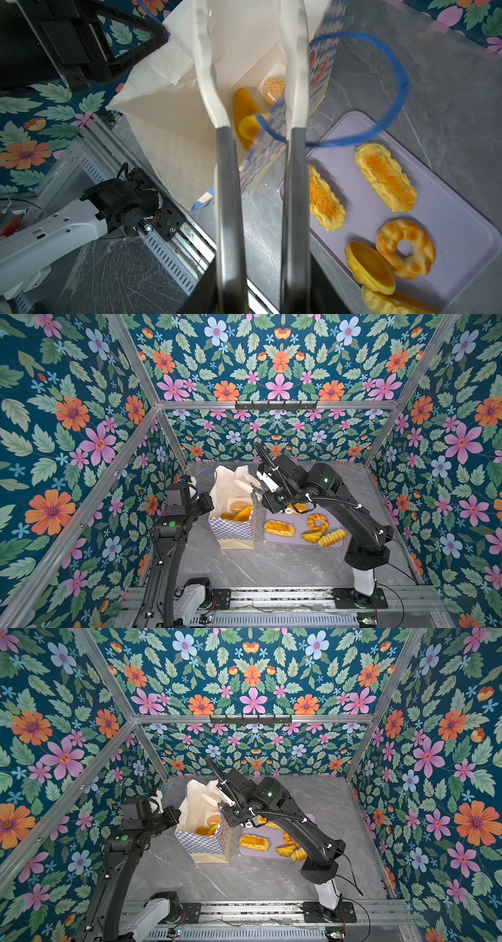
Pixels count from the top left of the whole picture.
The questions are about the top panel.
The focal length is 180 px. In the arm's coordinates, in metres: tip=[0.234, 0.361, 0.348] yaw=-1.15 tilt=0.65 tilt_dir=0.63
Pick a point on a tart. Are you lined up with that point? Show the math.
Tart: pixel (370, 267)
Where the gripper would land if it went straight down: (260, 252)
Gap right in the image ≈ 0.160 m
Gap up in the image ≈ -0.111 m
Image right, in the arm's axes = (cos(yaw), sin(yaw)) = (cos(-1.15), sin(-1.15)) = (0.408, -0.913)
Image up, in the arm's axes = (-sin(yaw), cos(yaw)) = (0.913, 0.408)
Move = gap right × image right + gap up × image up = 0.160 × (0.408, -0.913) + (-0.111) × (0.913, 0.408) = (-0.036, -0.191) m
Target = tip + move = (0.234, 0.361) + (-0.036, -0.191) = (0.198, 0.170) m
Distance to move = √((-0.036)² + (-0.191)²) = 0.194 m
Lined up (within 0.02 m)? 0.194 ≥ 0.02, so no
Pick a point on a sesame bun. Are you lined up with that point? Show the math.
Sesame bun: pixel (274, 87)
Where the gripper would land if it went straight down: (260, 252)
Gap right in the image ≈ -0.011 m, after correcting for the viewing angle (in raw pixels, the point is right of the landing spot)
Gap up in the image ≈ 0.225 m
Image right, in the arm's axes = (cos(yaw), sin(yaw)) = (cos(-1.15), sin(-1.15)) = (0.408, -0.913)
Image up, in the arm's axes = (-sin(yaw), cos(yaw)) = (0.913, 0.408)
Move = gap right × image right + gap up × image up = -0.011 × (0.408, -0.913) + 0.225 × (0.913, 0.408) = (0.201, 0.102) m
Target = tip + move = (0.234, 0.361) + (0.201, 0.102) = (0.435, 0.463) m
Distance to move = √(0.201² + 0.102²) = 0.225 m
Lined up (within 0.02 m)? 0.225 ≥ 0.02, so no
